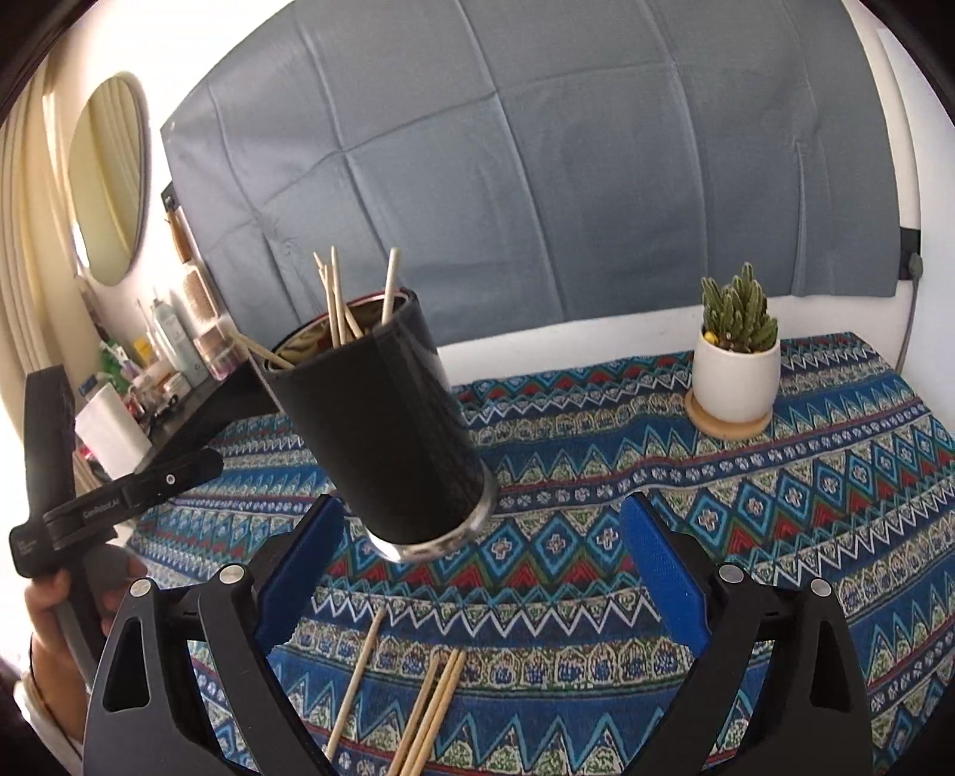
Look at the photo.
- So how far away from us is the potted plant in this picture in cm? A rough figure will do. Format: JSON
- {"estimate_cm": 22}
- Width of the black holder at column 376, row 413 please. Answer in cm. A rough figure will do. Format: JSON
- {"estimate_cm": 10}
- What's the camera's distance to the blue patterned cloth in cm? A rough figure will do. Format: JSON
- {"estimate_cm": 31}
